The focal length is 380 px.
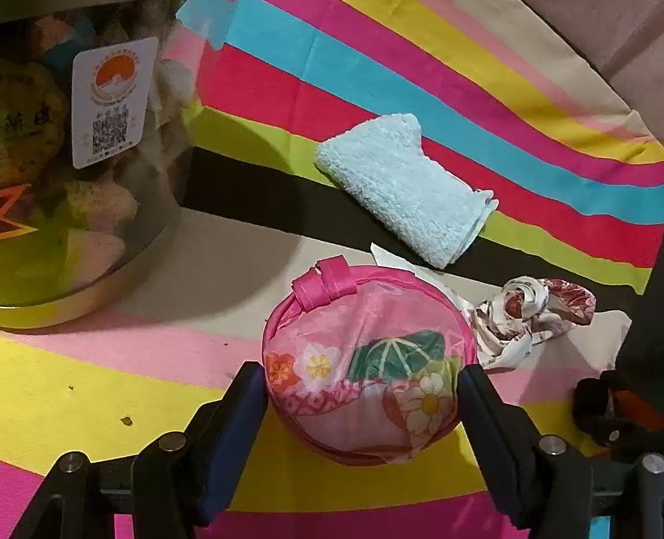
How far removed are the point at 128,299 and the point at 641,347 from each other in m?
0.183

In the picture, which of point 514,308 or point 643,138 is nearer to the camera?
point 514,308

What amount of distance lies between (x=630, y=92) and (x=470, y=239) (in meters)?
0.489

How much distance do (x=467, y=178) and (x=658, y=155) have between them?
0.420 m

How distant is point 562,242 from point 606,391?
0.635 ft

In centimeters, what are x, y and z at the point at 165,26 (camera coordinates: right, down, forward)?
(-3.8, -5.3, 6.4)

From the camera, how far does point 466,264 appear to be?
240 mm

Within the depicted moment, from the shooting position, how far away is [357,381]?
0.349 ft

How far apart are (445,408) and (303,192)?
0.145 metres

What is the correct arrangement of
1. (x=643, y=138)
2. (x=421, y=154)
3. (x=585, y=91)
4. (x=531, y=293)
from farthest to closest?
(x=643, y=138)
(x=585, y=91)
(x=421, y=154)
(x=531, y=293)

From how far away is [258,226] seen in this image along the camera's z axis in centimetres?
18.4

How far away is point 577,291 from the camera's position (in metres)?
0.203

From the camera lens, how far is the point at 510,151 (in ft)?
1.264

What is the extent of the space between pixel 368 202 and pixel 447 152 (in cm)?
15.6

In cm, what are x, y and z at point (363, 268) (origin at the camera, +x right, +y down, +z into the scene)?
(1.2, 0.0, 13.8)

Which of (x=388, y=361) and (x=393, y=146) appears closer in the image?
(x=388, y=361)

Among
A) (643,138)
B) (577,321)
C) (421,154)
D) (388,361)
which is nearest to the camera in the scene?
(388,361)

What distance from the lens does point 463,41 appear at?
334mm

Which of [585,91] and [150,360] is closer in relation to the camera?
[150,360]

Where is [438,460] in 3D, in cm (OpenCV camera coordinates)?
(4.7, 8.7, 15.0)

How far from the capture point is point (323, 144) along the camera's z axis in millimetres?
220

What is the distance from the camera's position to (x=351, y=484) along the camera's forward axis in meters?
0.130

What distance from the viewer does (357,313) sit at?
0.121 meters
